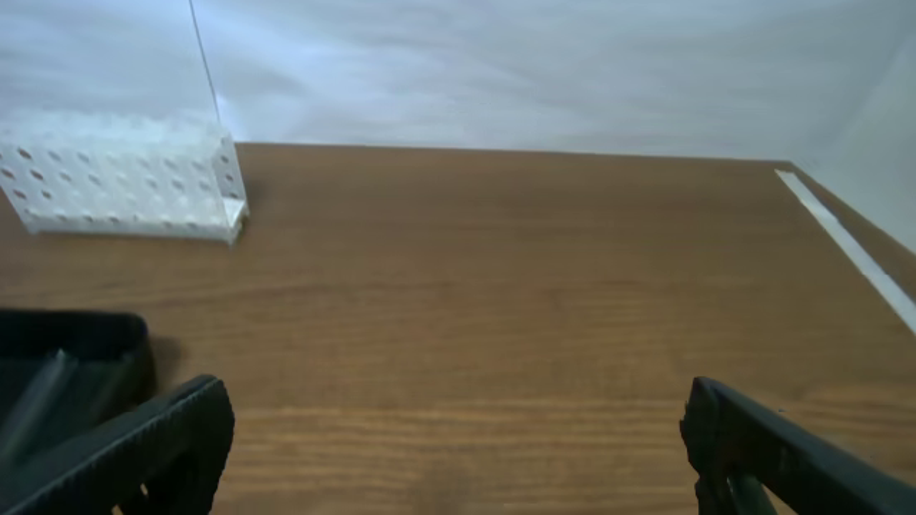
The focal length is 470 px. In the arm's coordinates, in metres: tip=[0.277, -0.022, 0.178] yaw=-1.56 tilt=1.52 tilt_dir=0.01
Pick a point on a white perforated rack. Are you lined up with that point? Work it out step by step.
White perforated rack: pixel (109, 173)
Where the gripper would land if it went straight down: below the picture
Offset right in the picture ≈ -0.304 m
Offset up in the picture ≈ 0.276 m
Picture right, in the arm's axes = (cos(yaw), sin(yaw)) = (cos(-1.56), sin(-1.56)) = (0.011, -1.000)
Picture up, in the arm's axes = (-sin(yaw), cos(yaw)) = (1.000, 0.011)
Move = offset right × picture right + offset up × picture up = -0.304 × (0.011, -1.000) + 0.276 × (1.000, 0.011) = (0.273, 0.307) m
New position = tip + move = (0.277, -0.022) + (0.273, 0.307) = (0.550, 0.285) m
Distance to move = √(0.273² + 0.307²) = 0.411 m
Lined up (within 0.02 m)? 0.411 ≥ 0.02, so no
